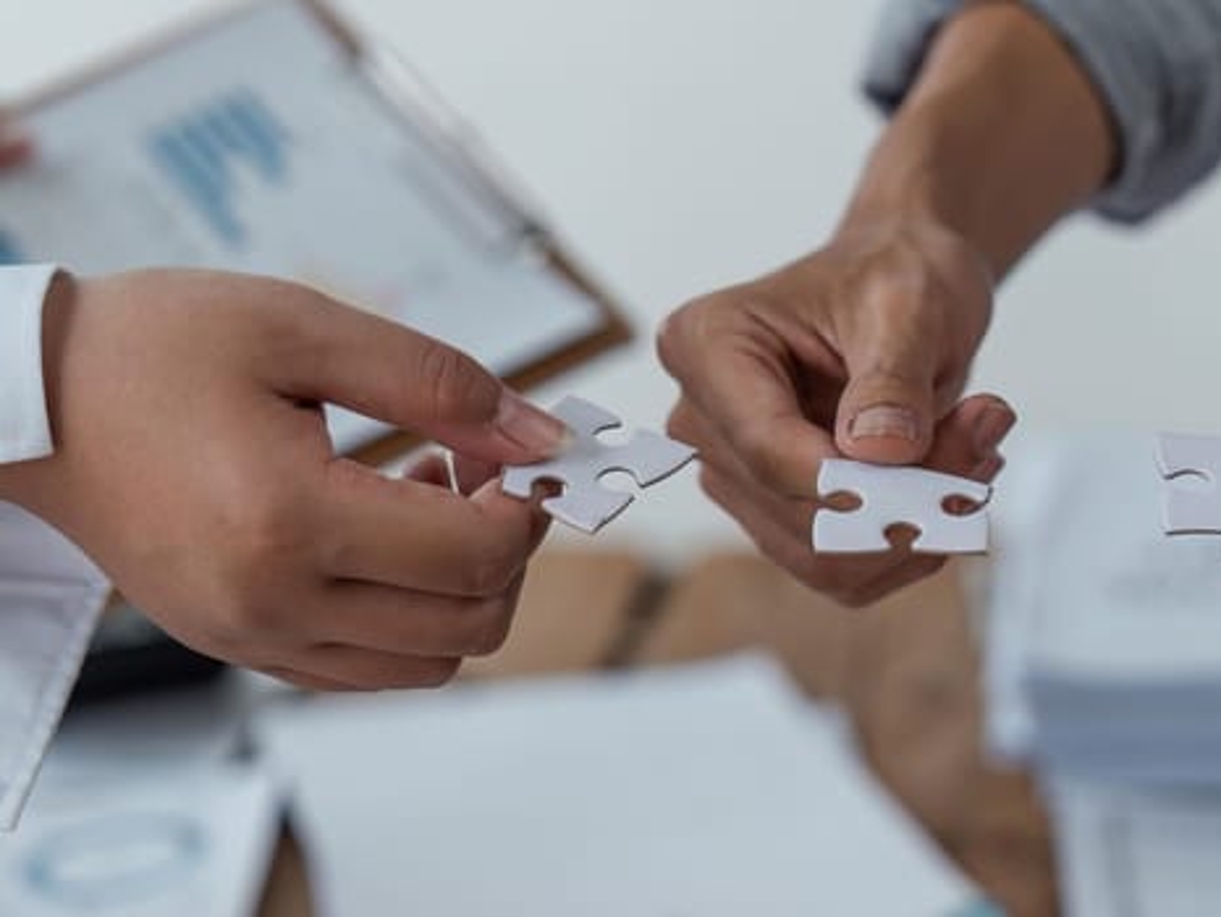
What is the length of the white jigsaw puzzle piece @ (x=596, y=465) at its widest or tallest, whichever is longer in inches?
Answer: roughly 1.9 inches
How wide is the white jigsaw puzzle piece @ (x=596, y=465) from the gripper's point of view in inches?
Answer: roughly 1.3 inches
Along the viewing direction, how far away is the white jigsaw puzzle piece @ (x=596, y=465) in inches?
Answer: roughly 29.9 inches
